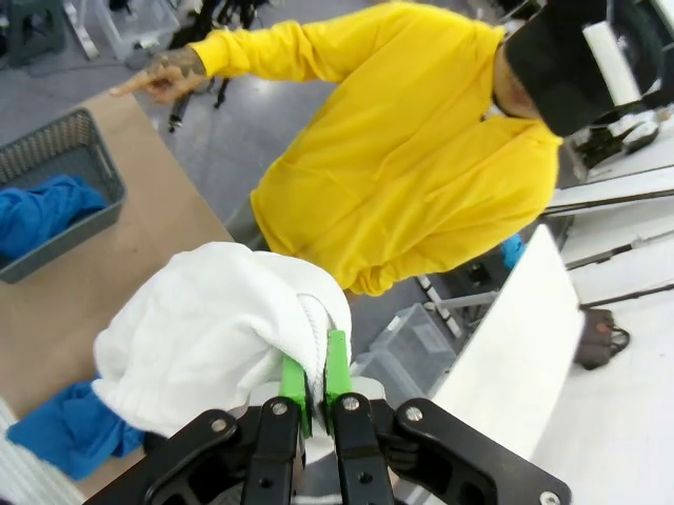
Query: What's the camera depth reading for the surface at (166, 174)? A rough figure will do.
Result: Seen from the camera, the surface at (166, 174) lies at a depth of 0.8 metres.
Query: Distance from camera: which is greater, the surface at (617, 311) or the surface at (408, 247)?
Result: Seen from the camera, of the surface at (617, 311) and the surface at (408, 247) the further one is the surface at (617, 311).
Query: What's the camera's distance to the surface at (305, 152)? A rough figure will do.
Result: Looking through the camera, the surface at (305, 152) is about 0.7 metres away.
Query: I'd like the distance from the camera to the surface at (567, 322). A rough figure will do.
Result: The surface at (567, 322) has a depth from the camera of 1.5 metres.
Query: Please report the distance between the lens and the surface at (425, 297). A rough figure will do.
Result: From the viewpoint of this photo, the surface at (425, 297) is 2.3 metres away.
